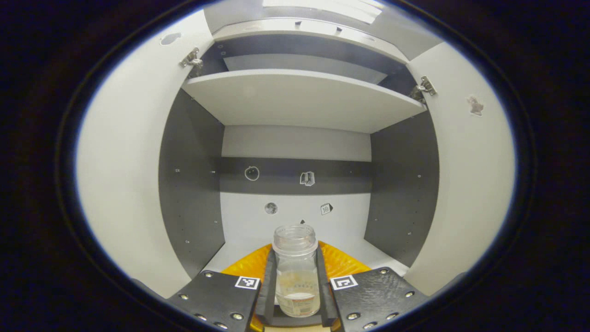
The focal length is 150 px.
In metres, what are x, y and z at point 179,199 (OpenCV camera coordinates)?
(-0.215, 0.067, 0.208)

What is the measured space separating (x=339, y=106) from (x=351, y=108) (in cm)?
3.1

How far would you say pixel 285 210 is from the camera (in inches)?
17.23

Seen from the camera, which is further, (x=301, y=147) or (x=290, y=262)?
(x=301, y=147)

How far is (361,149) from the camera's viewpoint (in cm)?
47.4

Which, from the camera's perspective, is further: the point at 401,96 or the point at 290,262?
the point at 401,96

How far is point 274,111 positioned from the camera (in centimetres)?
34.3

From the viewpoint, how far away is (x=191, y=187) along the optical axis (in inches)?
10.22

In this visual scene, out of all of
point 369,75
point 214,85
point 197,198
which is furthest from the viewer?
point 369,75

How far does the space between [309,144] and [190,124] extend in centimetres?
34.3

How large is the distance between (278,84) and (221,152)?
12.11 inches

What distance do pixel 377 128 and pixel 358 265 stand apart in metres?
0.459

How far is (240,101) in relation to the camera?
0.282 m

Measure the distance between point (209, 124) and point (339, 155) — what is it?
40.5 centimetres

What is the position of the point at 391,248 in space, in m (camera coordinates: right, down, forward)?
(0.283, 0.269, 0.301)

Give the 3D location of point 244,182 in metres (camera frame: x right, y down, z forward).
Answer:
(-0.153, 0.052, 0.430)

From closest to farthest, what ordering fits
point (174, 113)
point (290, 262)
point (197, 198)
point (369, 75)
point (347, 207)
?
1. point (290, 262)
2. point (174, 113)
3. point (197, 198)
4. point (369, 75)
5. point (347, 207)

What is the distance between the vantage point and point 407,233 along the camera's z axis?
25.7cm

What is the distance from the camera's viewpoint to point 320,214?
448 millimetres

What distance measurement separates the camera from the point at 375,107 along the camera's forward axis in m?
0.274

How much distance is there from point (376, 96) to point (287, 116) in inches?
9.36

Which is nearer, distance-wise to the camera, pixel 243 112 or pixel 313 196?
pixel 243 112

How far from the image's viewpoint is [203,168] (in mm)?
315
